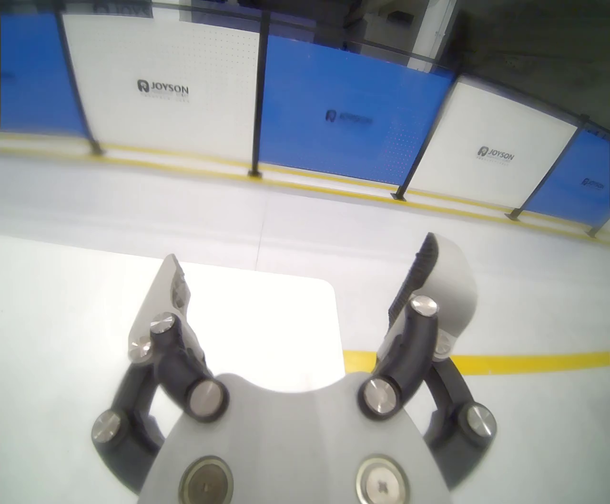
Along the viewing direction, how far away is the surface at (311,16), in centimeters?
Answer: About 151.4 centimeters.
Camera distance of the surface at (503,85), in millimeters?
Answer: About 1734 millimeters.
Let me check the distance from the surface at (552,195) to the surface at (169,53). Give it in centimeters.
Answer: About 385.6 centimeters.
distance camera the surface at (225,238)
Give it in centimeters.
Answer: About 144.2 centimeters.
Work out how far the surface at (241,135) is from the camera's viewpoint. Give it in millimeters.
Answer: About 1936 millimeters.
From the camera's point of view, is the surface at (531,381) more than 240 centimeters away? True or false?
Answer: False.
